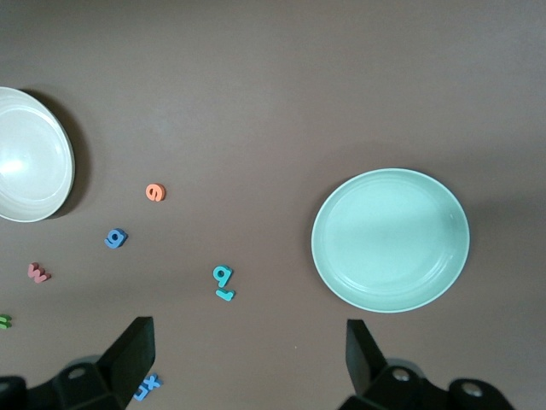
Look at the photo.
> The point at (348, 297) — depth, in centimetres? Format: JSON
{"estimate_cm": 45.9}
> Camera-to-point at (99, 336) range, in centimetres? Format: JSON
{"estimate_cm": 57.1}
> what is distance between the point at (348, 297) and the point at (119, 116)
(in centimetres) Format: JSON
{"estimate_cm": 41.5}
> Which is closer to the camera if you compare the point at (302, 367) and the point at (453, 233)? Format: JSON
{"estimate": "point at (453, 233)"}
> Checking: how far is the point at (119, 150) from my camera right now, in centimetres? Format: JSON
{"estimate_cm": 48.4}
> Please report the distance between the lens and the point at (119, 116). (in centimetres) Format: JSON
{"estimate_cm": 47.2}
